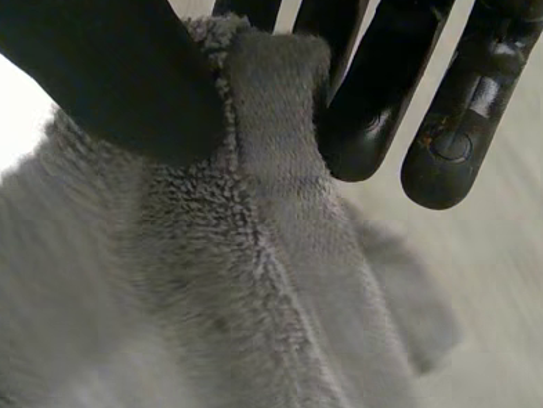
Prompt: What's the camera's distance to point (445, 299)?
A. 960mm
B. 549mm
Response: B

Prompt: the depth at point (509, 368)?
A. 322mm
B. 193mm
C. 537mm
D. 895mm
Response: C

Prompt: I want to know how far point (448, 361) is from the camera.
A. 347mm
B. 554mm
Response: B

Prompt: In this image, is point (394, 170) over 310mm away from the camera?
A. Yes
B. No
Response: A

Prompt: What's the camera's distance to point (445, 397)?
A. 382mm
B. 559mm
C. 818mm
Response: B

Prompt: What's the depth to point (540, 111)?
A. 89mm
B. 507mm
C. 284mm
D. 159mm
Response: B

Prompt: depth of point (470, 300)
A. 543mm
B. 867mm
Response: A

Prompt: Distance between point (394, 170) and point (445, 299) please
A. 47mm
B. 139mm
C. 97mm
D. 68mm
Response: B

